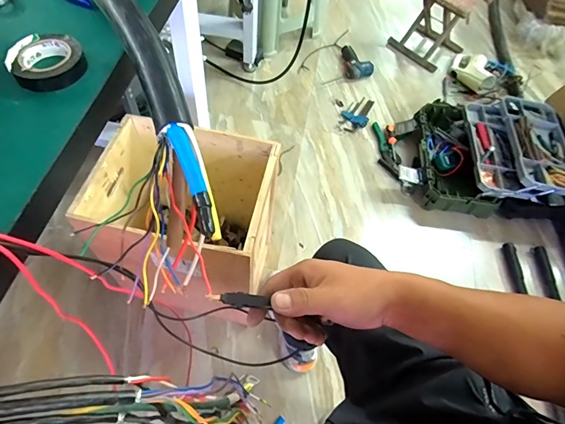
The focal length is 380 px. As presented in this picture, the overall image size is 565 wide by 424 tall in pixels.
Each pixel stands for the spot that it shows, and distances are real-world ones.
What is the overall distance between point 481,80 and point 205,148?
1464mm

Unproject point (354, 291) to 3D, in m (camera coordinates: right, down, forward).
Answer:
(0.065, 0.071, 0.353)

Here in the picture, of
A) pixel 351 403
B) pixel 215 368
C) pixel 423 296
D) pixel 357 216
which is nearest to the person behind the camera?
pixel 423 296

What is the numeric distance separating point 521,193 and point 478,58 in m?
0.883

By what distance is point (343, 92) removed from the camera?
1684 millimetres

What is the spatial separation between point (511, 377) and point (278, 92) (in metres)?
1.470

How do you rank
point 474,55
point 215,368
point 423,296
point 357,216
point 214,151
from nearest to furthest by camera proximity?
point 423,296 → point 214,151 → point 215,368 → point 357,216 → point 474,55

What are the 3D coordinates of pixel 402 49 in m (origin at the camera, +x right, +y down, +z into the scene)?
(0.591, -0.811, 1.894)

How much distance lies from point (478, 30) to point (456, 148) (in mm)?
997

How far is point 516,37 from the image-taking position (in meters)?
2.051

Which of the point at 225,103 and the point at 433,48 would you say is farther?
the point at 433,48

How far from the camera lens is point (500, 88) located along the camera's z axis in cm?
172.3

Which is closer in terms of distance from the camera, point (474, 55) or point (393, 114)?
point (393, 114)

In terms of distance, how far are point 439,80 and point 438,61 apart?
210mm

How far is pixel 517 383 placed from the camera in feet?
1.251

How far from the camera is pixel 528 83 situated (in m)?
1.784

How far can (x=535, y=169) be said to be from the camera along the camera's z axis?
1.281m

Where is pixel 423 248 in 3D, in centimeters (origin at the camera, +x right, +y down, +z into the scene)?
(47.8, 12.4, 133.9)

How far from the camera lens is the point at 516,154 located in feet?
4.352

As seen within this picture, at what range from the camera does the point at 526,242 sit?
1348 mm

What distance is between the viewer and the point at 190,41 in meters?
0.839

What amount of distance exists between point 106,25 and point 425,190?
115.2 centimetres

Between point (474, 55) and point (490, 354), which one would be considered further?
point (474, 55)
